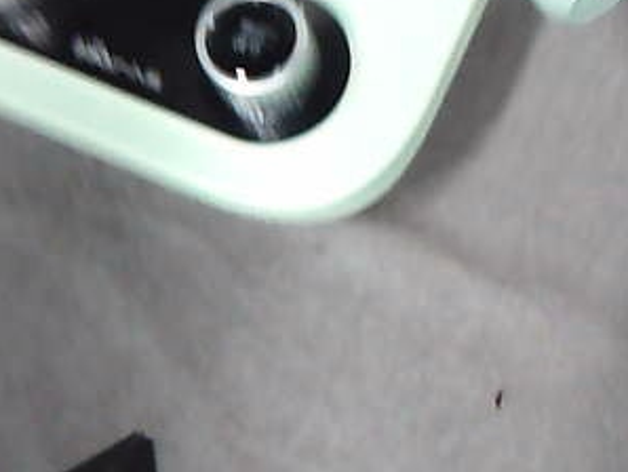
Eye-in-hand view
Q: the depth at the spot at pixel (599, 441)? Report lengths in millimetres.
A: Its depth is about 305 millimetres.
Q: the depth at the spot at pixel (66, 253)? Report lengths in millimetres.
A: Its depth is about 351 millimetres.
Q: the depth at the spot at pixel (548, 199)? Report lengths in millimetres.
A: Its depth is about 327 millimetres.
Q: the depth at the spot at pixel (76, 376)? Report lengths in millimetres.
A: Its depth is about 340 millimetres.
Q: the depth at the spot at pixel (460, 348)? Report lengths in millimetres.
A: Its depth is about 320 millimetres.
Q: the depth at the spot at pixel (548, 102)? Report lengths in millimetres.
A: Its depth is about 335 millimetres.
